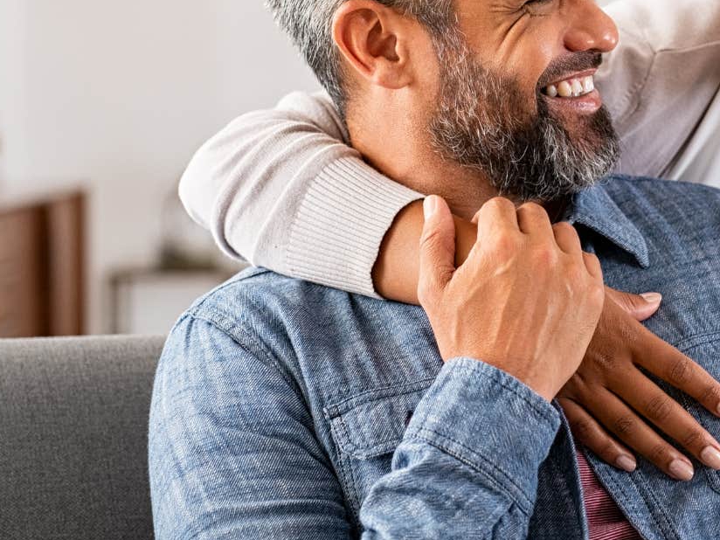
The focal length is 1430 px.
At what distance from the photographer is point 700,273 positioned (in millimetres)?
1341

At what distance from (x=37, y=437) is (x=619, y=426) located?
22.1 inches

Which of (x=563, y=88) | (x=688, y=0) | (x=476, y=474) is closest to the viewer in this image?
(x=476, y=474)

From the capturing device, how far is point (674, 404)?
120 cm

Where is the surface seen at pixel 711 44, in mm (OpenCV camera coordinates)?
(391, -251, 1558)

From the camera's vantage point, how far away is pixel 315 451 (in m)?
1.19

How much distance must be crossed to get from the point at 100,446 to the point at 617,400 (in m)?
0.51

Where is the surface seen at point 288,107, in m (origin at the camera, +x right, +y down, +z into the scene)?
(-0.07, -0.17, 1.49)

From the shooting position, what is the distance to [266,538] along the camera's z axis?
1.10 metres

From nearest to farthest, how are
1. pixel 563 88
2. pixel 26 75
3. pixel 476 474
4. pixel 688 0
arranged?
pixel 476 474
pixel 563 88
pixel 688 0
pixel 26 75

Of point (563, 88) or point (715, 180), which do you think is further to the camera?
point (715, 180)

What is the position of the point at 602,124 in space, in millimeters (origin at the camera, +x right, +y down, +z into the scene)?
(227, -136, 1322)

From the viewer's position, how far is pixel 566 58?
4.25 feet

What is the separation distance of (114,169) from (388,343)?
17.2ft

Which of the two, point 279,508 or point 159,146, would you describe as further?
point 159,146

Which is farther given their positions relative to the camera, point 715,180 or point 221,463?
point 715,180

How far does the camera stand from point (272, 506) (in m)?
1.11

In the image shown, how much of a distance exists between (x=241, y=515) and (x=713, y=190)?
0.61 m

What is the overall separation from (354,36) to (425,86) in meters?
0.09

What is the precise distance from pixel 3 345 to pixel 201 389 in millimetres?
359

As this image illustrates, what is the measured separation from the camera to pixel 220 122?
634 cm

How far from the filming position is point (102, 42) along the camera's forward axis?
247 inches

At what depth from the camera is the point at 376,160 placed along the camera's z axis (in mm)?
1414
